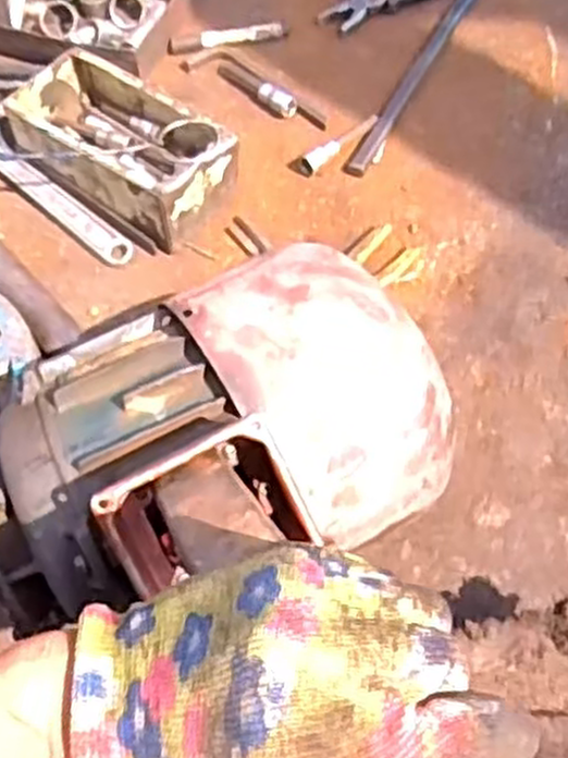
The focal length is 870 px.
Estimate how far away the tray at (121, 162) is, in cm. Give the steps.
Edges: (25, 84), (212, 205)
Real size: about 21.0 cm
Apparent size = sqrt((212 - 25)^2 + (205 - 84)^2) = 223 px
Distance from the camera = focal length * real size / apparent size = 870 * 21.0 / 223 = 81.9 cm
